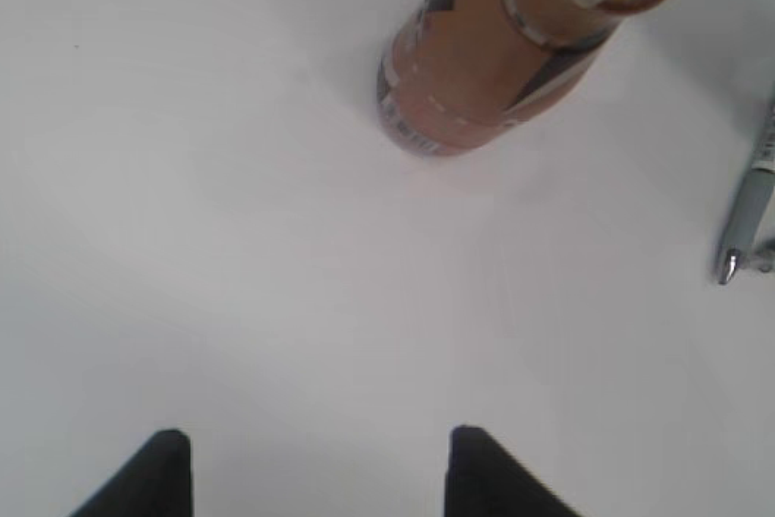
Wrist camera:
aligned with the bottle at <503, 37> within 1 in?
No.
Would the bottle at <503, 37> remain out ahead of the end effector after it moves 9 in forward?
No.
